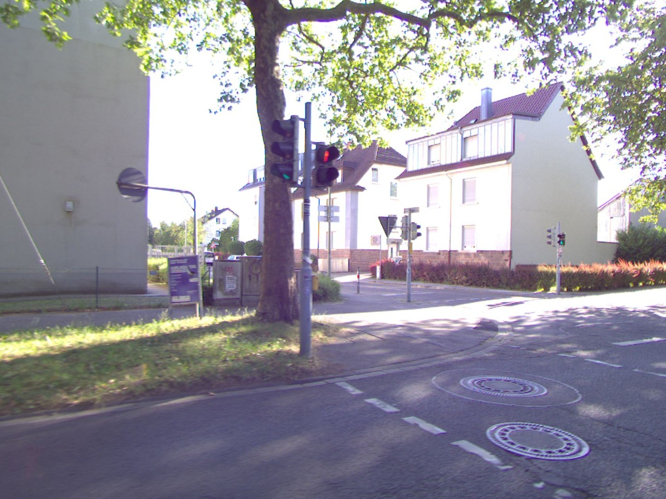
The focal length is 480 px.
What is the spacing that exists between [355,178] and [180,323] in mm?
35928

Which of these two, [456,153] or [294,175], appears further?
[456,153]

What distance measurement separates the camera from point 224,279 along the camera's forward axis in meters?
13.8

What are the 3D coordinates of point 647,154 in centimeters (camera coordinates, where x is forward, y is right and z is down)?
(2523, 1655, -478)

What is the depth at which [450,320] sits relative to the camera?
11.4 m

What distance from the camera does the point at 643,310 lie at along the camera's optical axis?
14124 millimetres

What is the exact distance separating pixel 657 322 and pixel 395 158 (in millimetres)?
35744

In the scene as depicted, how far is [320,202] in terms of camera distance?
19.5 metres

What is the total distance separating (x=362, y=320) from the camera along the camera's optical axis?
34.7 ft

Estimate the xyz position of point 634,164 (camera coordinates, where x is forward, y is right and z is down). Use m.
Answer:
(23.42, 14.71, -4.02)

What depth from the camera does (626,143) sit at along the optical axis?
2357 cm

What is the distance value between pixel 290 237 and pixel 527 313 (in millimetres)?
7908

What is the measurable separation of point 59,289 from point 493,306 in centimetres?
1398

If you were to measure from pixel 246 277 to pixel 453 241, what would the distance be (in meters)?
21.4

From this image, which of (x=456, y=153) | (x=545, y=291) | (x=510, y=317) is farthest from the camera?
(x=456, y=153)

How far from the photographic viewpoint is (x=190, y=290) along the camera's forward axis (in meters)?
9.05

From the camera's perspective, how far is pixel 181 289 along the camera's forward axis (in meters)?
9.12

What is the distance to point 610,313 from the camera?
13.3 meters

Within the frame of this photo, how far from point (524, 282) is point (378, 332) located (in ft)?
58.7

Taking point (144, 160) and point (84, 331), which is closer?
point (84, 331)

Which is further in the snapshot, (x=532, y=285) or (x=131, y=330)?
(x=532, y=285)

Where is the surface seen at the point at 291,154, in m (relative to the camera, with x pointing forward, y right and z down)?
(6.10, -0.54, -1.17)

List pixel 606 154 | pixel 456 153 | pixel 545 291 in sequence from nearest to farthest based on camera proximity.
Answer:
1. pixel 545 291
2. pixel 606 154
3. pixel 456 153
